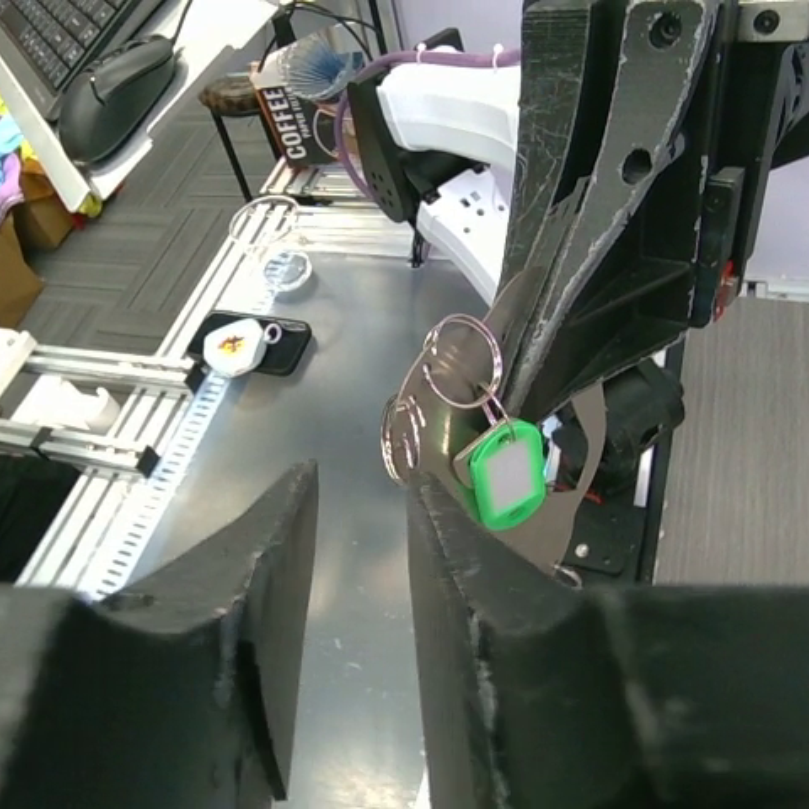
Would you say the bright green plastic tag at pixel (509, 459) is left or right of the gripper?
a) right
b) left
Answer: a
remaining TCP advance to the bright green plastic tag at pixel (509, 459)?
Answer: 23 millimetres
